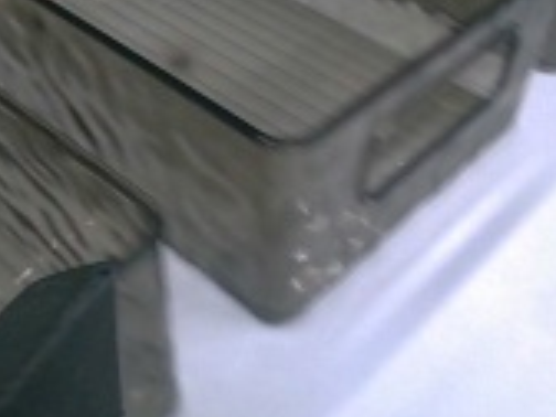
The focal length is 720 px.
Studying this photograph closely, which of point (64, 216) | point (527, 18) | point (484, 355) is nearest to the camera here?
point (64, 216)

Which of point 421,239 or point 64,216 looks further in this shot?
point 421,239

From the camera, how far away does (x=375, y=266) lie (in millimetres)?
247

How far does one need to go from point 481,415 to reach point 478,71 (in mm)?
115

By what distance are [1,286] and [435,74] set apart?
15.3cm

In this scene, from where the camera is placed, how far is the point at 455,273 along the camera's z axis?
24.5cm

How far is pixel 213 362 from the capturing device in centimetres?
21.9

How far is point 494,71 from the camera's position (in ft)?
0.832

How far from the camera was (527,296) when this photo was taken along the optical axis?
23.9 centimetres

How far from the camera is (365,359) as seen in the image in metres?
0.220

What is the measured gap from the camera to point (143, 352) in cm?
17.5

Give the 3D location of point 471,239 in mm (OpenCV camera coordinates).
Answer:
(70, 11, 256)

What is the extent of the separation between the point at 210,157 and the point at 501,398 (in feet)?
0.369

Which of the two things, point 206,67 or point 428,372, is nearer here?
point 428,372

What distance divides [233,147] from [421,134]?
0.265ft

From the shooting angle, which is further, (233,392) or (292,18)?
(292,18)

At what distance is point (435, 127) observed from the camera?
244mm

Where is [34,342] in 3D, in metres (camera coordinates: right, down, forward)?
(-0.026, 0.014, 0.076)

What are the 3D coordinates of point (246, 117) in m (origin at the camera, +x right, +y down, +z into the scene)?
(-0.013, -0.037, 0.299)

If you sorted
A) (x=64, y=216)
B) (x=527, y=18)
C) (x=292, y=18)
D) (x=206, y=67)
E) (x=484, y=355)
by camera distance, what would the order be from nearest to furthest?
(x=64, y=216) → (x=484, y=355) → (x=527, y=18) → (x=206, y=67) → (x=292, y=18)

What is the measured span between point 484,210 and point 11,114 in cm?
16.7

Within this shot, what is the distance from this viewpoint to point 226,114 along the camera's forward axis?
18.3 centimetres

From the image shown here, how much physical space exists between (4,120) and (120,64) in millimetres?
35
